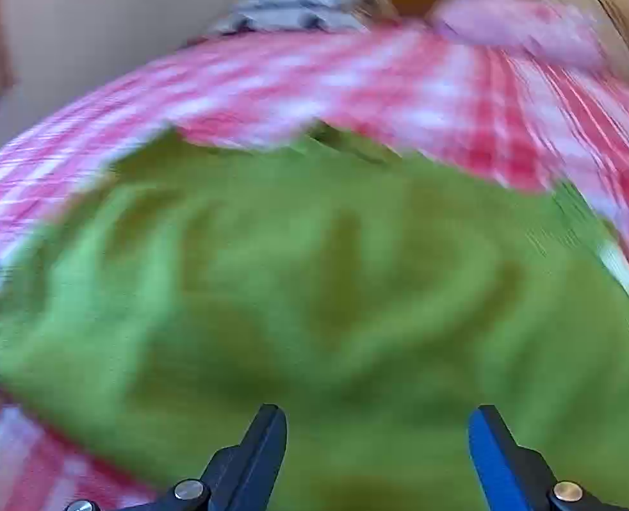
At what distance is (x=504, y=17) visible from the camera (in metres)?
0.948

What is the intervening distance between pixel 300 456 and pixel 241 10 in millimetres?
1596

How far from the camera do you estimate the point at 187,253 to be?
20.3cm

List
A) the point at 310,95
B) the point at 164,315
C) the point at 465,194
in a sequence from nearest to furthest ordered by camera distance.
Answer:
1. the point at 164,315
2. the point at 465,194
3. the point at 310,95

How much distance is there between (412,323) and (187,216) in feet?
0.523

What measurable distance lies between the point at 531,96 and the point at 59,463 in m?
0.709

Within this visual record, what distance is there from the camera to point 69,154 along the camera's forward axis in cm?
45.1

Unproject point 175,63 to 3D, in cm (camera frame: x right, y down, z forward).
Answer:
(-39.2, -53.0, 94.0)

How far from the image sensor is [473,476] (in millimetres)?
104

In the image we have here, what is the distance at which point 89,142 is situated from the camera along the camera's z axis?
1.543 feet

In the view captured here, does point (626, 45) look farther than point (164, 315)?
Yes

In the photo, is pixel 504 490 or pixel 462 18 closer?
pixel 504 490

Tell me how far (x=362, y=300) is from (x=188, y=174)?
20.2 cm

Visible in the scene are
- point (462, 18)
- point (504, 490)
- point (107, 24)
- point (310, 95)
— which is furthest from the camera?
point (107, 24)

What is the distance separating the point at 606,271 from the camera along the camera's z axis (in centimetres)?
16.9

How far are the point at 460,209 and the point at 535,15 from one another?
115.4 centimetres

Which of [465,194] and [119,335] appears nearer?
[119,335]

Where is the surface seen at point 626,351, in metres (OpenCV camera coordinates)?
(0.129, 0.036, 0.122)

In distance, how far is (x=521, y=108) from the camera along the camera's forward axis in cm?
47.3

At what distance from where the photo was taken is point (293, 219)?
221mm

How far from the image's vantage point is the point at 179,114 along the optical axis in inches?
19.37

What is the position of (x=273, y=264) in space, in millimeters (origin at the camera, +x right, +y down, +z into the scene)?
(-19, 4, 184)

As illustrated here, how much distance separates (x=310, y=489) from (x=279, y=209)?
163mm
